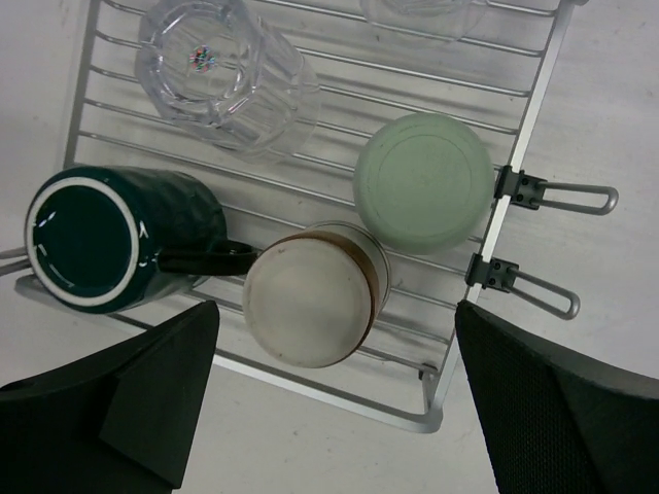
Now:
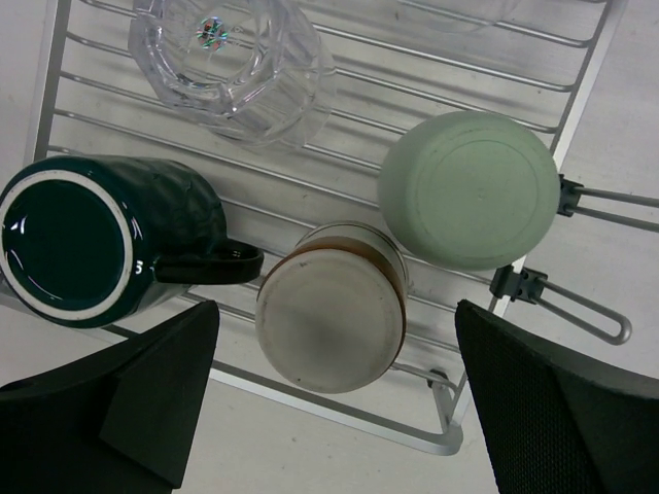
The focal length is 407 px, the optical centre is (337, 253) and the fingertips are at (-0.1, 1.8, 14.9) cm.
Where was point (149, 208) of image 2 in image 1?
[155, 211]
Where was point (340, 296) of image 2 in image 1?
[314, 278]
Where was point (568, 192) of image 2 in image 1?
[534, 188]
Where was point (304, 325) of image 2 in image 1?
[284, 305]
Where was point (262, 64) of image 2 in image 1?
[242, 81]
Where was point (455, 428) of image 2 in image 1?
[436, 410]
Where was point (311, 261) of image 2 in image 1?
[288, 249]
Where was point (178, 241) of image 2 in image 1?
[181, 240]
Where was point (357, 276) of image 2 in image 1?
[329, 260]
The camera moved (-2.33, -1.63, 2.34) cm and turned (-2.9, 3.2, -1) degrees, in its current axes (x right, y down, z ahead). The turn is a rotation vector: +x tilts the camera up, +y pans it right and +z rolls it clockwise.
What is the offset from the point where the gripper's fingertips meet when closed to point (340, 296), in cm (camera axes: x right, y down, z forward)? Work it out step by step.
Match in image 1: (314, 278)
Lens distortion: small
With the camera's turn undone = (314, 278) rotated by (2.9, -3.2, 1) degrees = (291, 257)
Shift in x = 291 − 340 = -49 px
Pixels from centre = 291 − 337 = -46 px
Depth = (focal length × move right − pixels from centre × move ahead) / shift = (407 × (-2.33) − (-46) × 2.34) / (-49) = (-948.31 − (-107.64)) / (-49) = -840.67 / (-49) = 17.2 cm
Right of the camera = (x − centre x) × depth / focal length = (340 − 337) × 17.2 / 407 = 0.1 cm
Down from the camera = (y − centre y) × depth / focal length = (296 − 253) × 17.2 / 407 = 1.8 cm
From the fingertips = (right, down, depth) − fingertips = (0.1, 1.8, 17.2) − (-0.1, 1.8, 14.9) = (0.2, 0.0, 2.3) cm
Would closing now pinch that exact spot? maybe
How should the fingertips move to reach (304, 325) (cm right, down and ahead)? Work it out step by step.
Match in image 1: (284, 305)
Lens distortion: small
With the camera's turn undone = (284, 305) rotated by (2.9, -3.2, 1) degrees = (260, 283)
Shift in x = 260 − 304 = -44 px
Pixels from centre = 260 − 337 = -77 px
Depth = (focal length × move right − pixels from centre × move ahead) / shift = (407 × (-2.33) − (-77) × 2.34) / (-44) = (-948.31 − (-180.18)) / (-44) = -768.13 / (-44) = 17.5 cm
Right of the camera = (x − centre x) × depth / focal length = (304 − 337) × 17.5 / 407 = -1.4 cm
Down from the camera = (y − centre y) × depth / focal length = (325 − 253) × 17.5 / 407 = 3.1 cm
From the fingertips = (right, down, depth) − fingertips = (-1.4, 3.1, 17.5) − (-0.1, 1.8, 14.9) = (-1.3, 1.3, 2.6) cm
Would closing now pinch that exact spot? no
